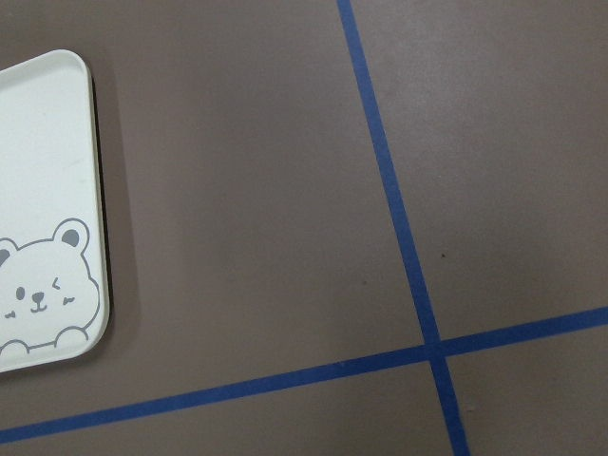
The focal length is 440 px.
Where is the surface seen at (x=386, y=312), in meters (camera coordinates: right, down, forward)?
(0.054, 0.057, 0.292)

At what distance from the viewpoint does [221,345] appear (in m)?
0.32

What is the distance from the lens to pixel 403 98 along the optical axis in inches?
12.53

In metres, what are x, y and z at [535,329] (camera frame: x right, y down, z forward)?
(0.141, 0.063, 0.268)

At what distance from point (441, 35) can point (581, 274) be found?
190mm

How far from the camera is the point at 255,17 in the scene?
0.36 metres

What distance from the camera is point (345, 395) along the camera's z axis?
11.33 inches

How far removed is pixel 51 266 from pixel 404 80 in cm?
31.6

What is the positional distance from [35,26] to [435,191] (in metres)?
0.41

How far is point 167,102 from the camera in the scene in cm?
36.8

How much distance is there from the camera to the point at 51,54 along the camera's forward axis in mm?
398

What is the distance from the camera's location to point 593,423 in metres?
0.25

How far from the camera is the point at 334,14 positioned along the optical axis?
346mm

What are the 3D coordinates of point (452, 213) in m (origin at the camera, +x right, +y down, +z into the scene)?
(0.099, -0.009, 0.294)

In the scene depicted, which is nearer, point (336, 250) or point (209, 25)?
point (336, 250)

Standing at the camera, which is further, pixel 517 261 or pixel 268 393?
pixel 268 393

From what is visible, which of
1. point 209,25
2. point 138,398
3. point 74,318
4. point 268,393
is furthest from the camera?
point 209,25

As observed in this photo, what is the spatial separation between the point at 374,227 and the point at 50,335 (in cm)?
26.8

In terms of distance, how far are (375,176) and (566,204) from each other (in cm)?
12.2

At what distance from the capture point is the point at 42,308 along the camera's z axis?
35.6 cm

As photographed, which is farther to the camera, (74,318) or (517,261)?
(74,318)

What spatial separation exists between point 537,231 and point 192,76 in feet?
0.94

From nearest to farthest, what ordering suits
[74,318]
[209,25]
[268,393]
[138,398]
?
[268,393]
[138,398]
[74,318]
[209,25]
